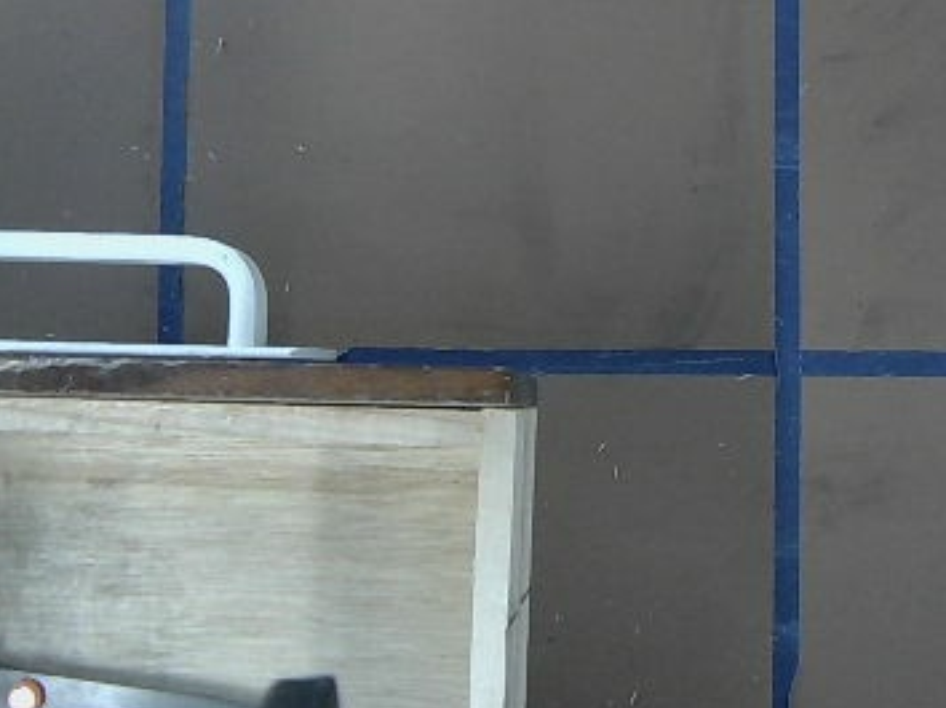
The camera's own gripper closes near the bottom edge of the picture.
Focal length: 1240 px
* **claw alignment to the handle located at (140,247):** Left: 14.5 centimetres, up: 4.0 centimetres
* **gripper advance to level with the handle located at (140,247):** 18.4 centimetres
